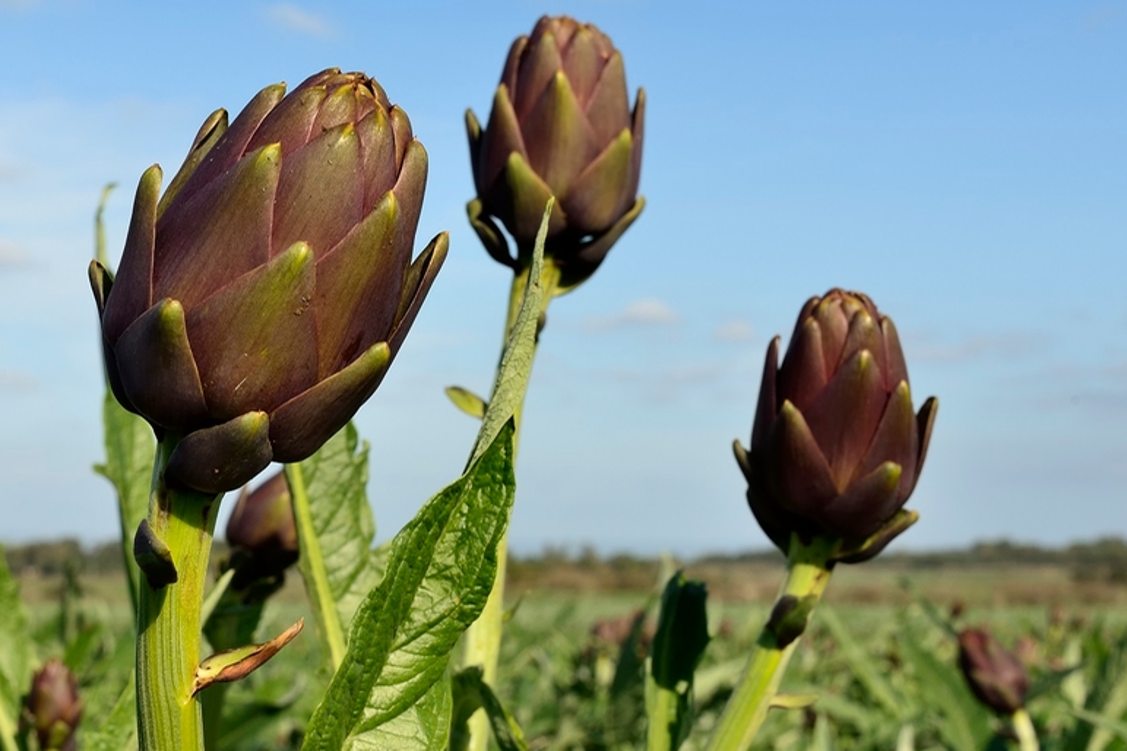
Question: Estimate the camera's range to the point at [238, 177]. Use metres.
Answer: 0.506 metres

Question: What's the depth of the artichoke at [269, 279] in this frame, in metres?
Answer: 0.501 metres

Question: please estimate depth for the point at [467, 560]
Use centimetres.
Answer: 53.4 centimetres

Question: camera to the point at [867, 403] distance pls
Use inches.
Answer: 27.9 inches

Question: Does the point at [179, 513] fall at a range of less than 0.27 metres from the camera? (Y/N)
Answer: N

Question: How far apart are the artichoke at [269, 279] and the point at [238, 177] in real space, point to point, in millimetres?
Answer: 27 millimetres

